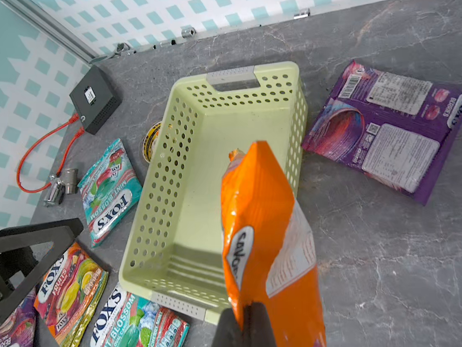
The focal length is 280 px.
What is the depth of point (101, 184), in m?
0.551
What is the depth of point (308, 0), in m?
0.505
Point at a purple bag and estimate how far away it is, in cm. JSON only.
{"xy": [389, 127], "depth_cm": 33.6}
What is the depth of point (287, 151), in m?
0.324
